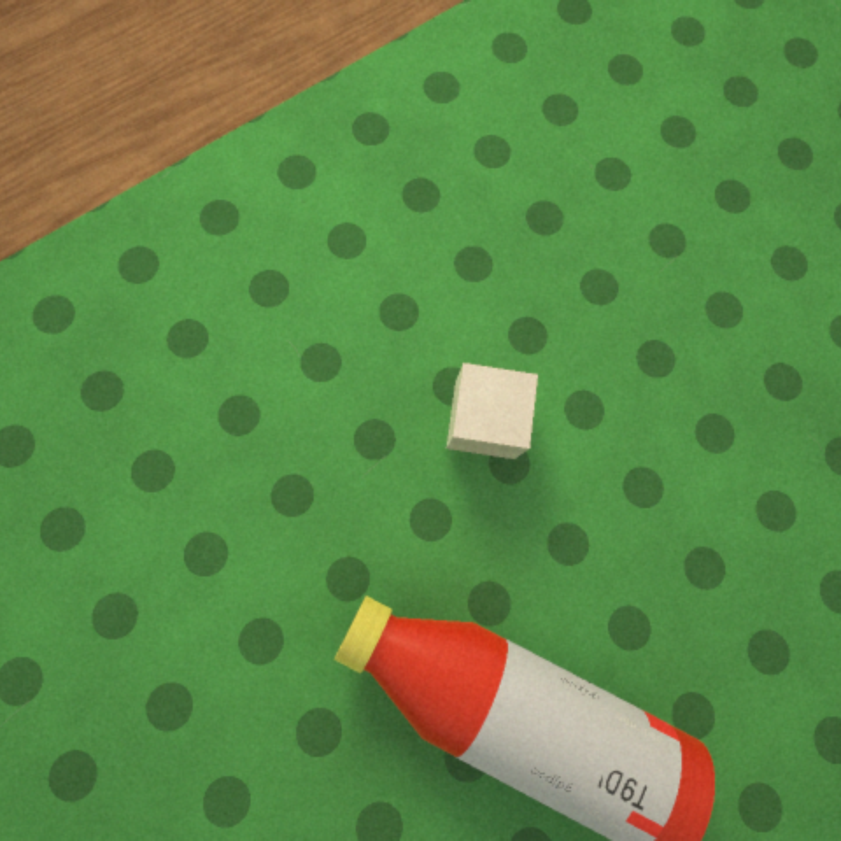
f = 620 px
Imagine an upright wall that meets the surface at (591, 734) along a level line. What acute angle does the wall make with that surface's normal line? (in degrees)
Around 22°
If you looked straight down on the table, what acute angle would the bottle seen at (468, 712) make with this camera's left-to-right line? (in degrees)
Around 27°
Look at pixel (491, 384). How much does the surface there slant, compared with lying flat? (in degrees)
Around 0°
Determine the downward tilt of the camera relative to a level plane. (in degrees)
Around 78°
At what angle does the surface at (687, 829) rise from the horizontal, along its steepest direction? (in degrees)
Around 11°
